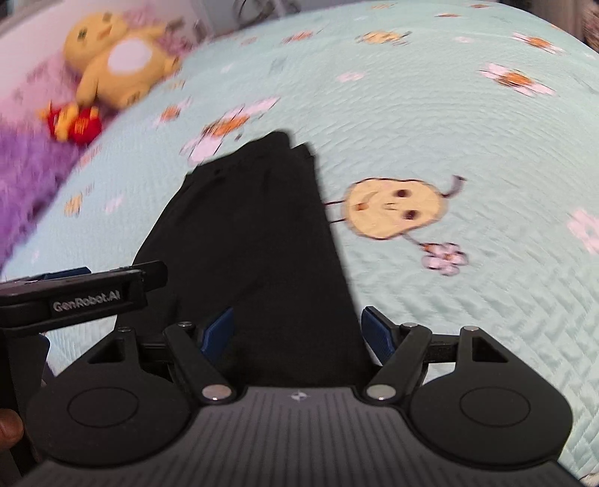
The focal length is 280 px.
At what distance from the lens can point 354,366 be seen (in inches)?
6.36

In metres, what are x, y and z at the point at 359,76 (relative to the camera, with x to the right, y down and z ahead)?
(0.106, -0.311, 0.441)

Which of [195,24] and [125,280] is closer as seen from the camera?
[125,280]

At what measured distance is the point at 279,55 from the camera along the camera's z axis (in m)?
0.651

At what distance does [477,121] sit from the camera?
0.289 meters

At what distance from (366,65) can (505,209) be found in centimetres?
41.5

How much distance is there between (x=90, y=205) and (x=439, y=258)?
0.668 m

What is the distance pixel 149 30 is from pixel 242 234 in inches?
58.81

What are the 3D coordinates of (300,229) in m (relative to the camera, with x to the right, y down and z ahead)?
(-0.001, -0.014, 0.246)

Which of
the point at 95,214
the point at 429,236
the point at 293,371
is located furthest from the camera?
the point at 95,214

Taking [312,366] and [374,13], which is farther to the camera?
[374,13]

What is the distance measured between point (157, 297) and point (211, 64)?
0.977m

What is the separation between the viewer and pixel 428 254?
0.215m

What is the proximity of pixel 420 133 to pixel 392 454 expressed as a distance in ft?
1.123

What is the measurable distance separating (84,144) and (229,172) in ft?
3.326

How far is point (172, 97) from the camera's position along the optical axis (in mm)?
751

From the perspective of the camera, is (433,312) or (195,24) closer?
(433,312)

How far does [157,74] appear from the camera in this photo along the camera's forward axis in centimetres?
102.4

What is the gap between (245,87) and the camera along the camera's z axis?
0.564 metres

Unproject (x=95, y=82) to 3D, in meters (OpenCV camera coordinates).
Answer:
(-0.923, -0.732, 0.837)

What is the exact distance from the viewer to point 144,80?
38.44 inches

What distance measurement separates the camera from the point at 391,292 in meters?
0.207

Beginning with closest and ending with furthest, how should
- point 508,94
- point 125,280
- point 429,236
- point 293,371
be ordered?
point 125,280, point 293,371, point 429,236, point 508,94
